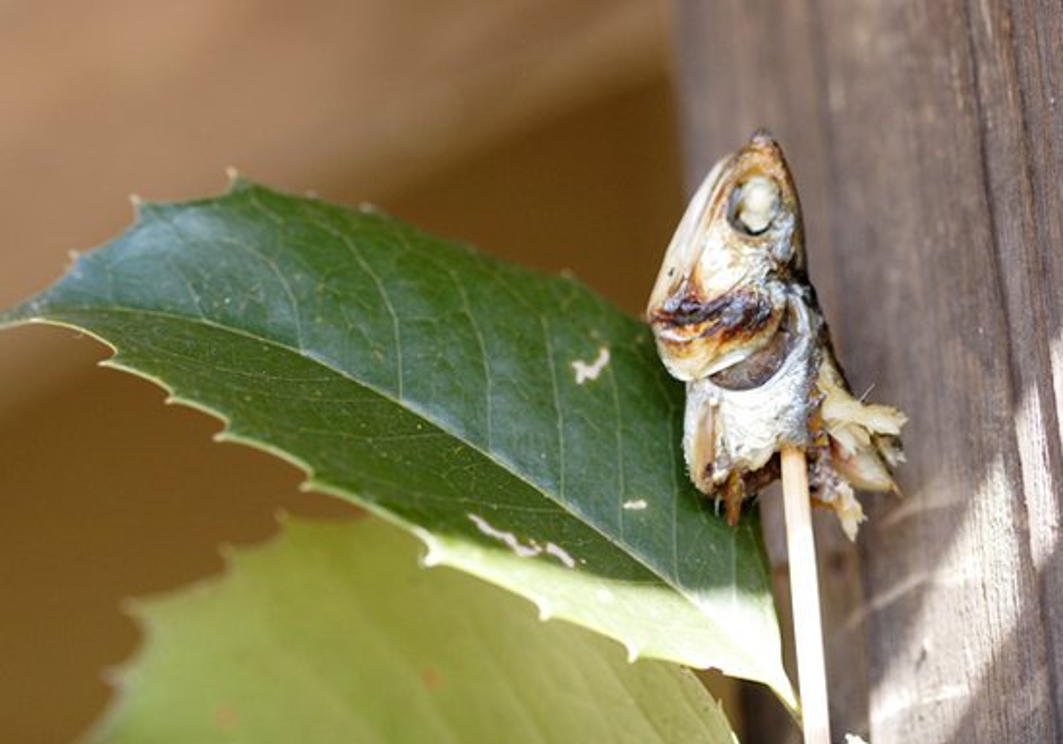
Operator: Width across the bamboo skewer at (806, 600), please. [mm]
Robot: 3 millimetres.
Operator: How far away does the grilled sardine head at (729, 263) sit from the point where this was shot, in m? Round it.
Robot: 0.22 metres.
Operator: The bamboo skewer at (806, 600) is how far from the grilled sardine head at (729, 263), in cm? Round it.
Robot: 4 centimetres.
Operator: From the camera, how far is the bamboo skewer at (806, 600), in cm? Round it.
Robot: 22 centimetres.
